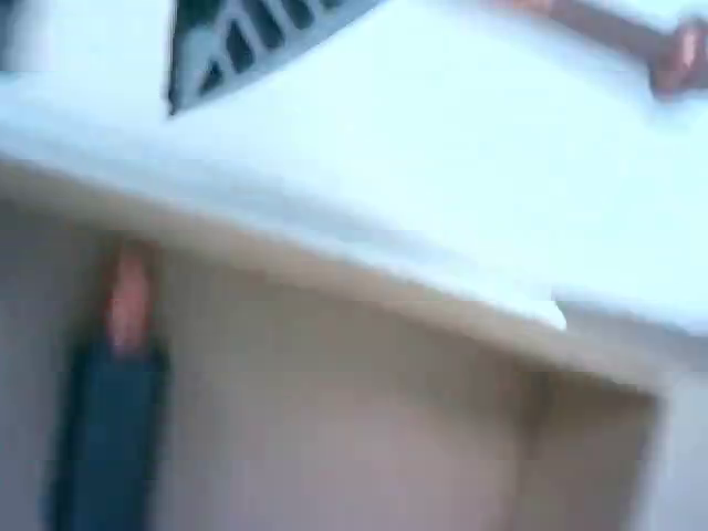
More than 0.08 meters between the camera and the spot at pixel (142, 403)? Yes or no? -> yes
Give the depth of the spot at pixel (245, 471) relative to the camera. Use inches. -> 5.8 inches
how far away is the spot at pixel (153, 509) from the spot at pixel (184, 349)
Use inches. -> 1.9 inches
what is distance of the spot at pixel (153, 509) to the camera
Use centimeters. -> 14.1 centimeters
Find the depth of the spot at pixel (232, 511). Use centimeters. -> 15.0 centimeters
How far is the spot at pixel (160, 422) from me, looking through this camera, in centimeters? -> 13.6 centimeters
